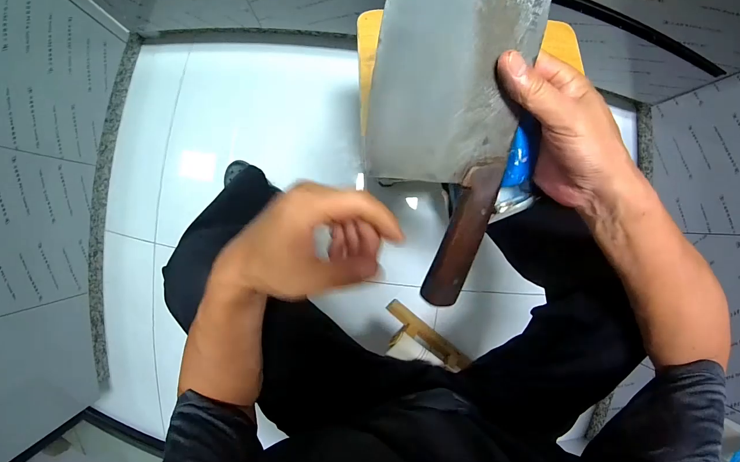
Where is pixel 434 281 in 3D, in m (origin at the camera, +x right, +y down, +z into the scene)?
(0.050, 0.040, 0.276)

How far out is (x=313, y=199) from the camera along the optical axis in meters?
0.25

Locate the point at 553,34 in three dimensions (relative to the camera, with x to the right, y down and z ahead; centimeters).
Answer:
(29.6, -31.1, 45.6)

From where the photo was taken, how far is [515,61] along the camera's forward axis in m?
0.19

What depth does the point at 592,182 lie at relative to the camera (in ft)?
0.67

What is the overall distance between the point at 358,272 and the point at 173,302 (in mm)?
289

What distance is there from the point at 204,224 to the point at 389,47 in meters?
0.38

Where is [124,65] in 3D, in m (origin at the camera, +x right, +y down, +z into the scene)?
(-0.770, -0.478, 0.822)

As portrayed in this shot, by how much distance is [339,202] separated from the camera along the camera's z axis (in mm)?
246

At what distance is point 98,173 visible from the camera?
0.85 m

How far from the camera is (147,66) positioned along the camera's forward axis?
0.86 m

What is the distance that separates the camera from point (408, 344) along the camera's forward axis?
0.61 meters

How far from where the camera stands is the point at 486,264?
0.90m

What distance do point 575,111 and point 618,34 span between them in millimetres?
577

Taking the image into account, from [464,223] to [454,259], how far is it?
30mm

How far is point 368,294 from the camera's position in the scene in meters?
0.87
